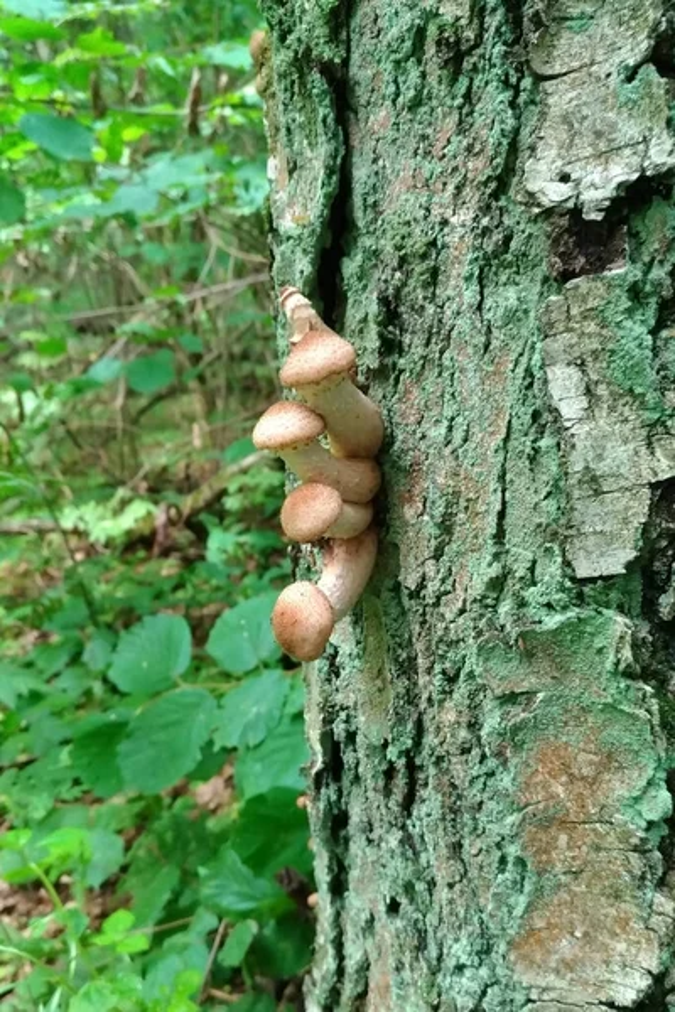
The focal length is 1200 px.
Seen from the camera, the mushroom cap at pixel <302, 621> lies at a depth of 422 millimeters.
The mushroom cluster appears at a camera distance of 455 millimeters.
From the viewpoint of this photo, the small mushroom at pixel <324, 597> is 433 millimeters away.
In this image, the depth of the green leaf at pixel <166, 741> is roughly 791 millimeters.
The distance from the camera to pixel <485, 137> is 421 millimeters.
